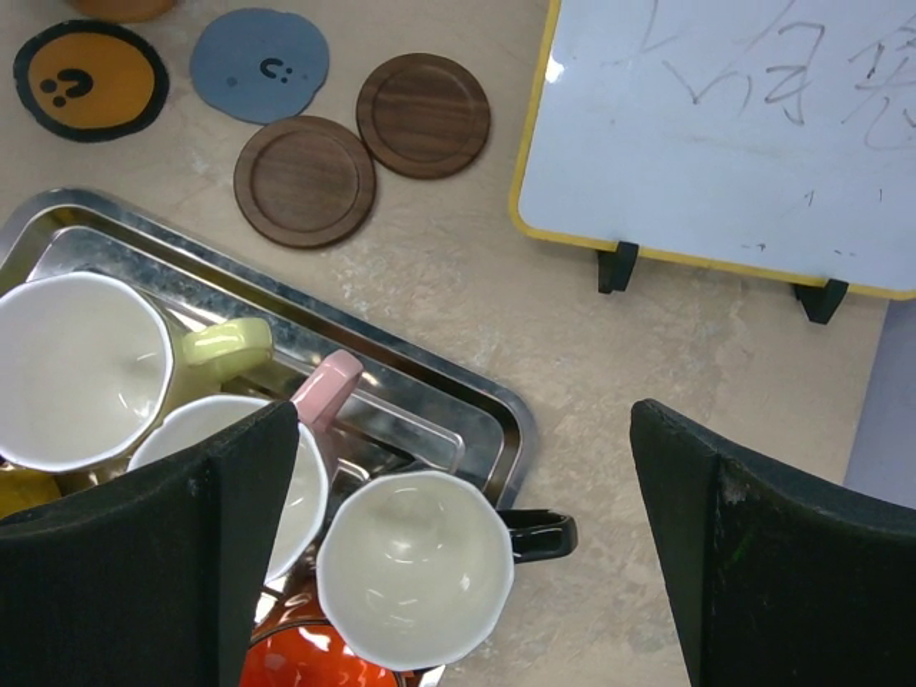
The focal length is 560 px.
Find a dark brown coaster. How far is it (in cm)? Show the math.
Pixel: (421, 106)
Endpoints: (357, 115), (490, 115)
Size in pixels = 490 − 357 = 133 px
Physical size ≈ 9.0 cm
Distance = focal length × physical size / size in pixels = 560 × 9.0 / 133 = 37.9 cm
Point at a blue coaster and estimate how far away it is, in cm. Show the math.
Pixel: (259, 60)
Endpoints: (192, 54), (326, 77)
Size in pixels = √((326 − 192)² + (77 − 54)²) = 136 px
Physical size ≈ 8.8 cm
Distance = focal length × physical size / size in pixels = 560 × 8.8 / 136 = 36.2 cm
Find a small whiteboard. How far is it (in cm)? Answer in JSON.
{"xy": [730, 135], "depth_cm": 33.1}
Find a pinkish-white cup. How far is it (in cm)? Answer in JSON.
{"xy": [319, 400], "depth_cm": 25.5}
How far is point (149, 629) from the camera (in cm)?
8.1
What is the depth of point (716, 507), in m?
0.10
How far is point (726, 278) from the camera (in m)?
0.40
